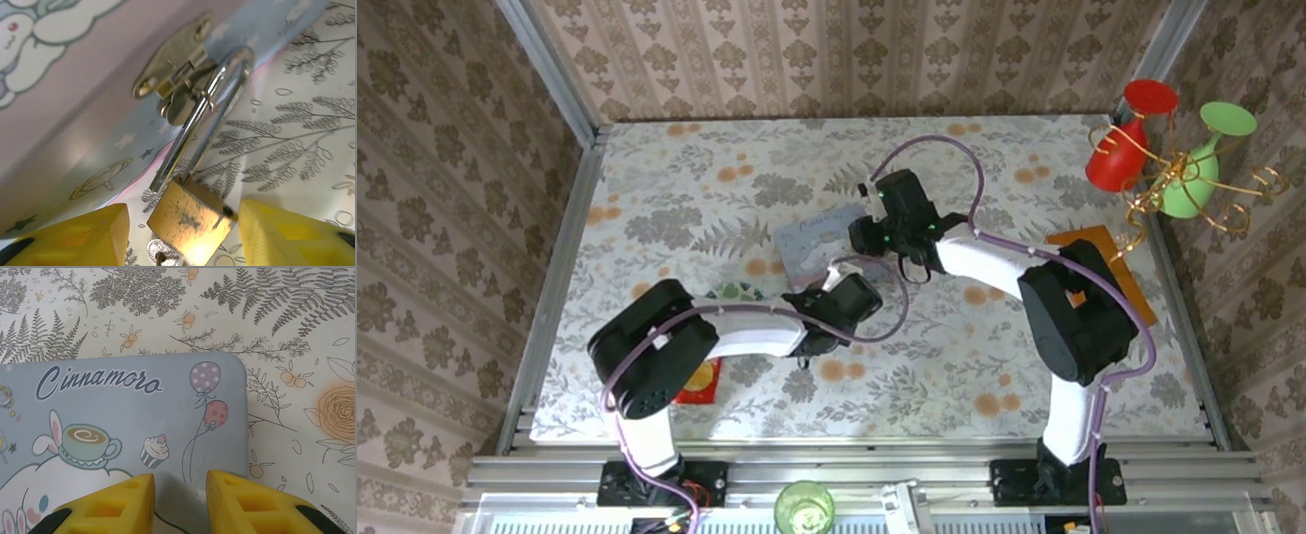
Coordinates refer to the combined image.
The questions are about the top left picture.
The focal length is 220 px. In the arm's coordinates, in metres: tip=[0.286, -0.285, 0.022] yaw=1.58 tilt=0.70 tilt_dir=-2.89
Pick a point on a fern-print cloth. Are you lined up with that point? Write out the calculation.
Fern-print cloth: at (299, 127)
Spot straight below the gripper: (183, 212)
Error right in the image ≈ 0.052 m
Error up in the image ≈ 0.036 m
Image right, in the arm's axes = (cos(yaw), sin(yaw)) = (cos(1.58), sin(1.58)) = (-0.009, 1.000)
Image up, in the arm's axes = (-sin(yaw), cos(yaw)) = (-1.000, -0.009)
Move = error right × image right + error up × image up = 0.052 × (-0.009, 1.000) + 0.036 × (-1.000, -0.009) = (-0.036, 0.052) m
New position = tip + move = (0.286, -0.285) + (-0.036, 0.052) = (0.250, -0.233) m
Length of the move = √((-0.036)² + 0.052²) = 0.063 m
Lined up (within 0.02 m)? 0.063 ≥ 0.02, so no
